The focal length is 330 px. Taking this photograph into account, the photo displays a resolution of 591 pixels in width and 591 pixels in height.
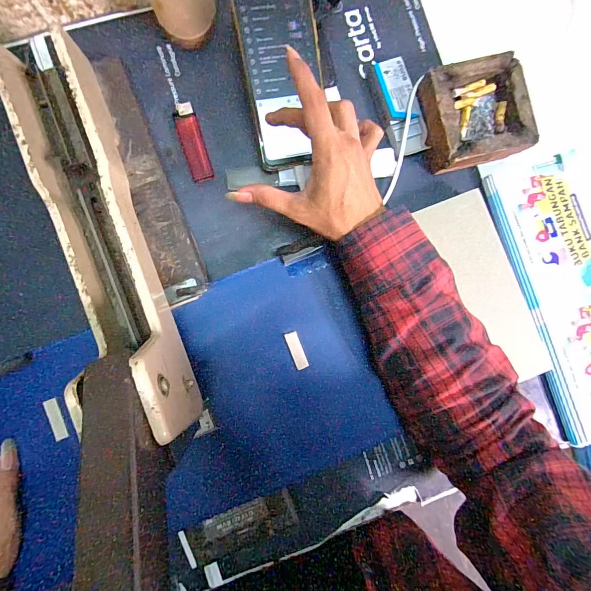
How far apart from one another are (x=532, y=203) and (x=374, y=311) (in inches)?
9.14

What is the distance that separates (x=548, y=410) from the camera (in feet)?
1.260

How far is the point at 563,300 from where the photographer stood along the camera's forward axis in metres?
0.372

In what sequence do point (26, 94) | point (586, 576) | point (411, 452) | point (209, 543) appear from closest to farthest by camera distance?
point (586, 576) < point (26, 94) < point (209, 543) < point (411, 452)

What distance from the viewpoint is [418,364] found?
0.952 ft

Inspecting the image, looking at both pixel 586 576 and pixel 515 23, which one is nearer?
pixel 586 576

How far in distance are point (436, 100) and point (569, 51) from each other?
0.608ft

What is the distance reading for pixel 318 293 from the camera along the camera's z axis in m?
0.334

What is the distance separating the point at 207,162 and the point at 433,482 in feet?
1.367

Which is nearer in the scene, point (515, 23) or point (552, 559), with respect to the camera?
point (552, 559)

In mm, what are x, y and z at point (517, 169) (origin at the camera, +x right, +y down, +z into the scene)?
(250, -144, 382)

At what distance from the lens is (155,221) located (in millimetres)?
314

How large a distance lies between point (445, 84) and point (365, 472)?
0.407 metres

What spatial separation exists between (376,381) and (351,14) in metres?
0.405

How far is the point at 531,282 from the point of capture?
1.199ft

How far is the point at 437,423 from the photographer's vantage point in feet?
0.979

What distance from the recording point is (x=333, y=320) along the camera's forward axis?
0.337 meters

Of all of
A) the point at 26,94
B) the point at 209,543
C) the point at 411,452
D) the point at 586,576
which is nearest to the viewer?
the point at 586,576

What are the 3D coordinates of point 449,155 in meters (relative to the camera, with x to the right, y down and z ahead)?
(0.153, -0.141, 0.334)

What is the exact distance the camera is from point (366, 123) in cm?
30.5

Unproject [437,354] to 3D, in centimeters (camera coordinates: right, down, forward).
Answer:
(11.8, 4.9, 28.5)

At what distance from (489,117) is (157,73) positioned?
0.355 m

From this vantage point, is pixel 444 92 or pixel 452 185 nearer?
pixel 444 92
